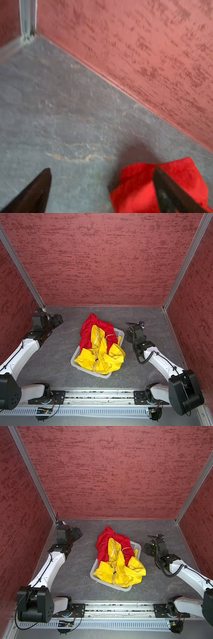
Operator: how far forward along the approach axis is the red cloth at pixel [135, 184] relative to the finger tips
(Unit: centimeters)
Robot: 9.5 centimetres.
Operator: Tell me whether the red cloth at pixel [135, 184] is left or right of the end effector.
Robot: Right.
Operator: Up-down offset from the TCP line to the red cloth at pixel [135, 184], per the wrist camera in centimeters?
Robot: Down: 16.7 centimetres.
